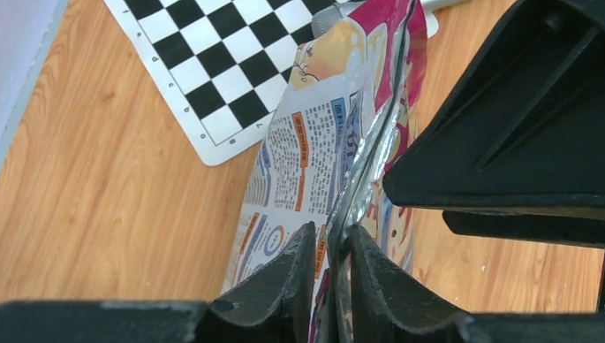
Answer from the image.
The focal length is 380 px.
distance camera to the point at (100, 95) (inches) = 19
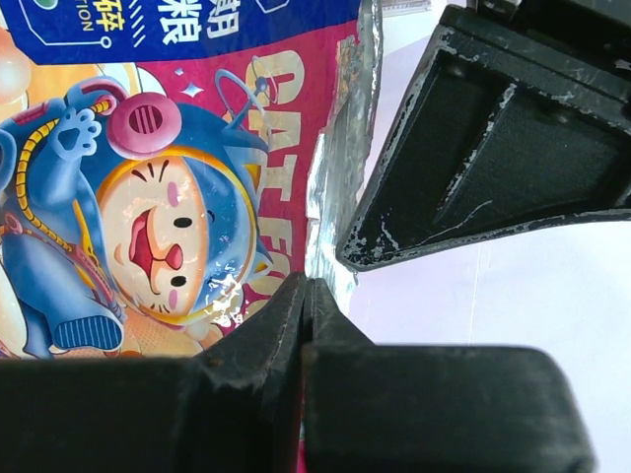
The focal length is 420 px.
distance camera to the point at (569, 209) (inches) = 5
